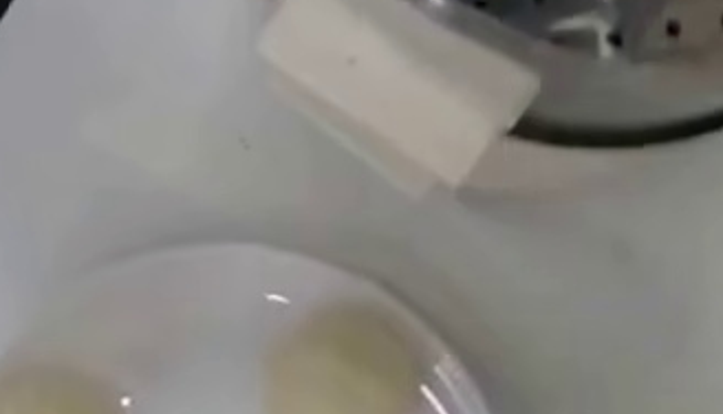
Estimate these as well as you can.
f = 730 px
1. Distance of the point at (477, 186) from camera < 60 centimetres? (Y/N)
Y.
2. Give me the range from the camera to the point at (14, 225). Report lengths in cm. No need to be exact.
41 centimetres.
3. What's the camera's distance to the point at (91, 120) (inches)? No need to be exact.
17 inches.
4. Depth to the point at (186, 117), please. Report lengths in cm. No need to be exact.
43 centimetres.
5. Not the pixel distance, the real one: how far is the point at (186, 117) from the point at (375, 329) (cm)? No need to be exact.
16 centimetres.
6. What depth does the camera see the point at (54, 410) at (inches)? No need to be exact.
15 inches.
